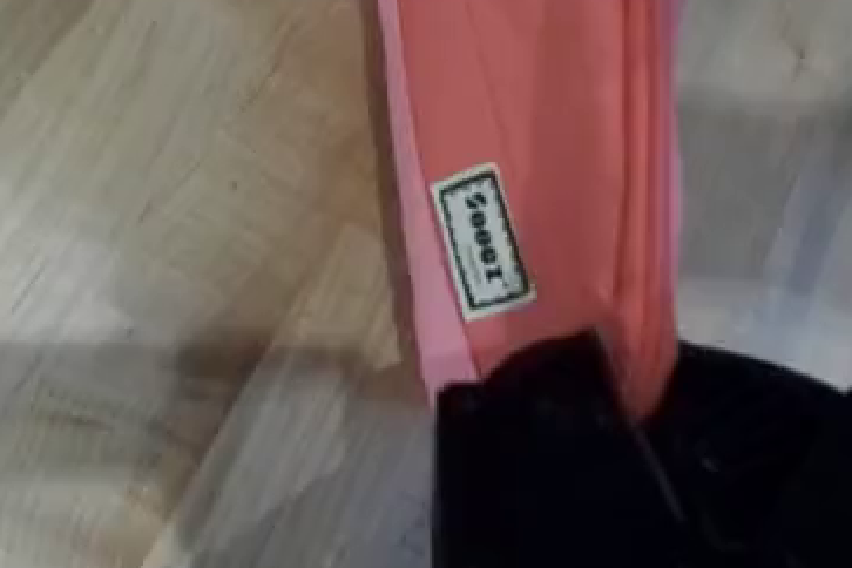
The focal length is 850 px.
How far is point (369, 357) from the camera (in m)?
0.247
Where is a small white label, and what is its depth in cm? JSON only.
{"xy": [484, 242], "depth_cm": 21.5}
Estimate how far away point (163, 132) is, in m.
0.239
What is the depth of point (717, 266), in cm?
29.5
